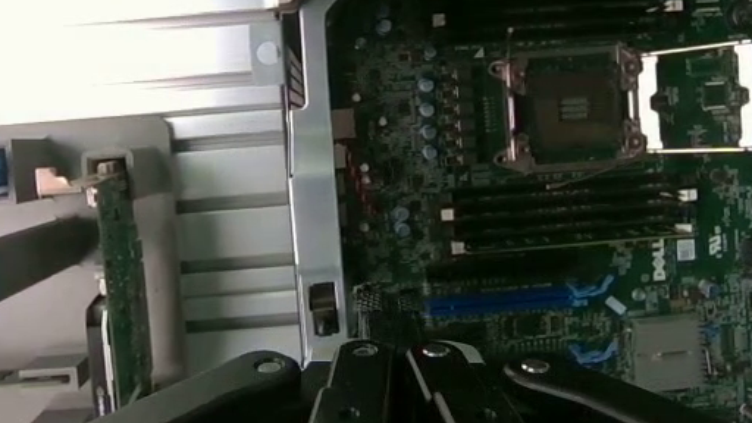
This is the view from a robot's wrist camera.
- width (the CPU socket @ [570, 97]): 82 mm.
